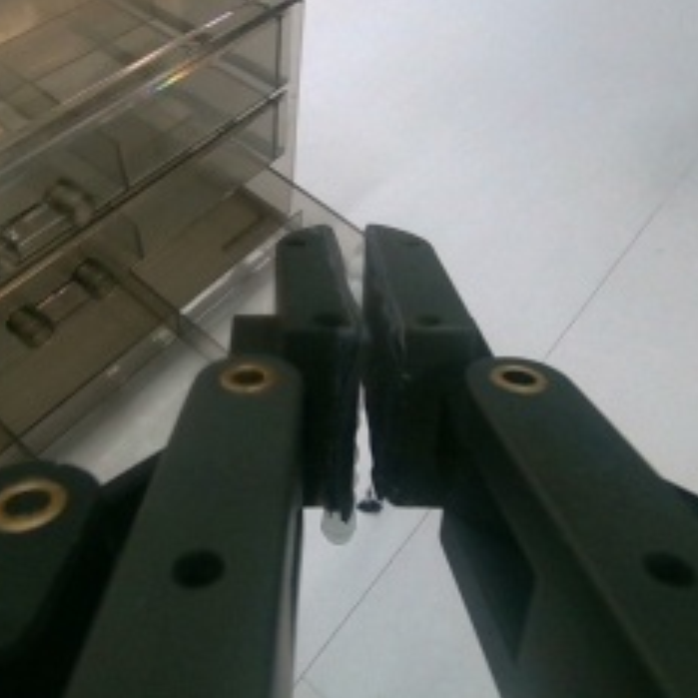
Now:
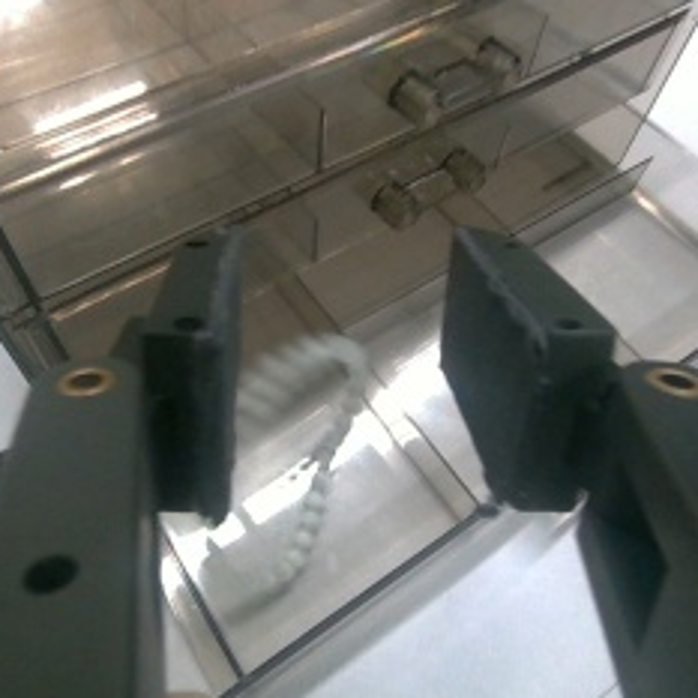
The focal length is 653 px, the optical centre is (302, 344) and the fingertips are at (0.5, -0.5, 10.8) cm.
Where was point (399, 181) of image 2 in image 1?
[31, 302]
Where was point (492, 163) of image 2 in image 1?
[135, 256]
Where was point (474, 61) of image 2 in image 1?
[49, 202]
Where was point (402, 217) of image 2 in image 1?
[34, 337]
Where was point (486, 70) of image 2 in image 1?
[61, 208]
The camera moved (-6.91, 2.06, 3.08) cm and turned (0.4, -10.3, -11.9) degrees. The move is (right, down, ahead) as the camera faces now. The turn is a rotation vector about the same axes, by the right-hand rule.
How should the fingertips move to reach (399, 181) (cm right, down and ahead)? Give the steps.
Match in image 1: (31, 302)
Lens distortion: small
Without the rotation = (31, 302) rotated by (-0.4, 10.3, 11.9) degrees = (173, 268)
Disparity in x = 173 - 399 = -226 px
Pixels from centre = 173 - 302 = -129 px
Depth = (focal length * move right - pixels from centre * move ahead) / disparity = (653 * (-6.91) - (-129) * 3.08) / (-226) = (-4512.23 - (-397.32)) / (-226) = -4114.91 / (-226) = 18.2 cm
Right of the camera = (x - centre x) * depth / focal length = (399 - 302) * 18.2 / 653 = 2.7 cm
Down from the camera = (y - centre y) * depth / focal length = (181 - 344) * 18.2 / 653 = -4.5 cm
From the fingertips = (right, down, depth) - fingertips = (2.7, -4.5, 18.2) - (0.5, -0.5, 10.8) = (2.2, -4.0, 7.4) cm
Between the fingers? no
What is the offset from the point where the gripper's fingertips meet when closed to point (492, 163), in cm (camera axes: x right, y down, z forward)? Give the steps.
Match in image 1: (135, 256)
Lens distortion: small
Without the rotation = (135, 256) rotated by (-0.4, 10.3, 11.9) degrees = (276, 243)
Disparity in x = 276 - 492 = -216 px
Pixels from centre = 276 - 302 = -26 px
Depth = (focal length * move right - pixels from centre * move ahead) / disparity = (653 * (-6.91) - (-26) * 3.08) / (-216) = (-4512.23 - (-80.08)) / (-216) = -4432.15 / (-216) = 20.5 cm
Right of the camera = (x - centre x) * depth / focal length = (492 - 302) * 20.5 / 653 = 6.0 cm
Down from the camera = (y - centre y) * depth / focal length = (163 - 344) * 20.5 / 653 = -5.7 cm
From the fingertips = (right, down, depth) - fingertips = (6.0, -5.7, 20.5) - (0.5, -0.5, 10.8) = (5.5, -5.2, 9.7) cm
Between the fingers? no
